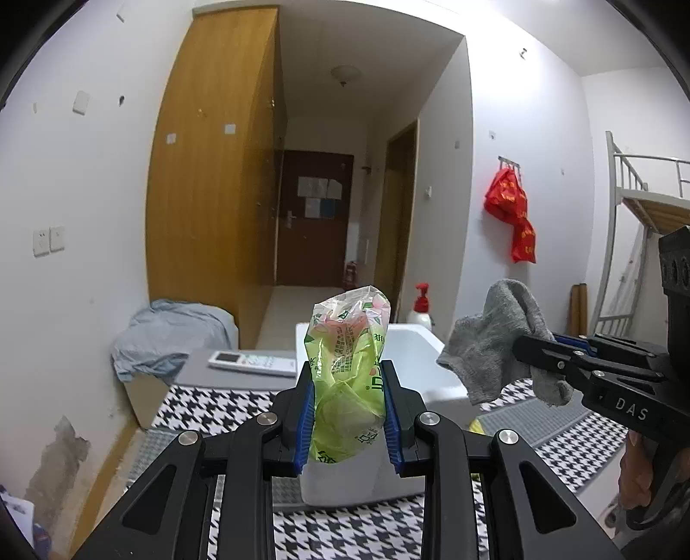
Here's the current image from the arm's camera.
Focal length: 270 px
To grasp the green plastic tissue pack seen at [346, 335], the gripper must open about 3 cm.
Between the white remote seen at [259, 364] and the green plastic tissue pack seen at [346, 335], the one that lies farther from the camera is the white remote.
